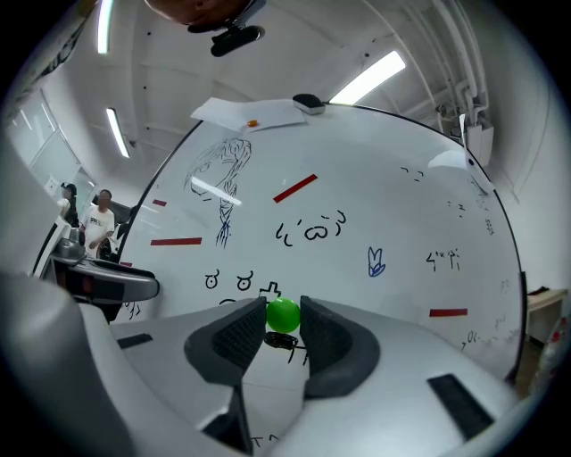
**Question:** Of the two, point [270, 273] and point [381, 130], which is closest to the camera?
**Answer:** point [270, 273]

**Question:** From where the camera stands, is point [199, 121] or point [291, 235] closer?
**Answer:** point [291, 235]

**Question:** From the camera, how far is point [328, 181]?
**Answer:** 20.1cm

